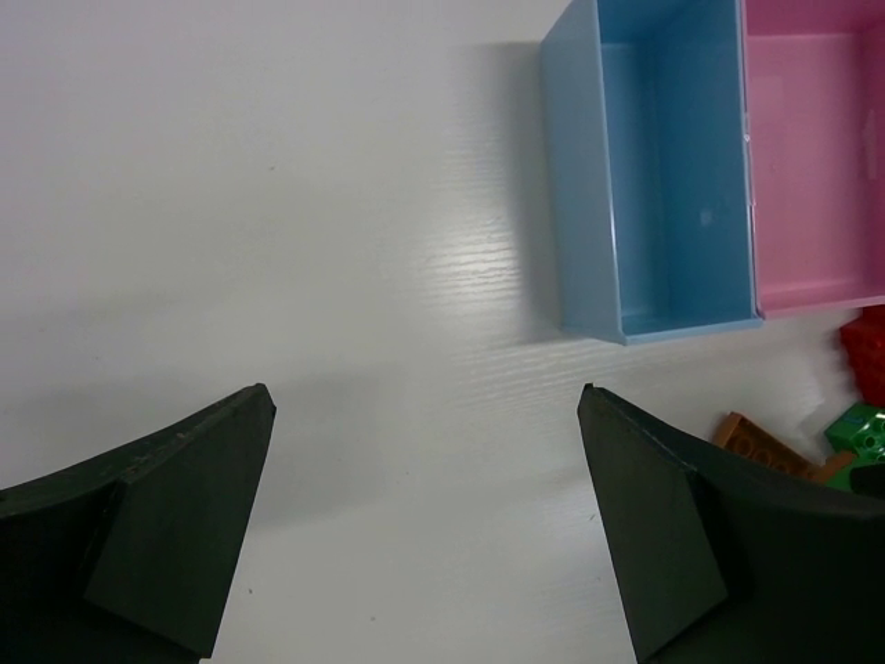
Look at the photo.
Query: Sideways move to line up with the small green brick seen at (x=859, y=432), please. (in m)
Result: Roughly 0.271 meters to the right for the small green brick seen at (x=859, y=432).
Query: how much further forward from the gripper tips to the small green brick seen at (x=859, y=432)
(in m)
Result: About 0.088 meters along the axis.
